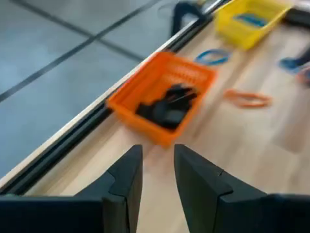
[request] What's the horizontal offset of the red-orange basket at pixel (163,97) from the tool tip in this view?
(a) right: 2.4 cm
(b) left: 2.4 cm
[reply] a
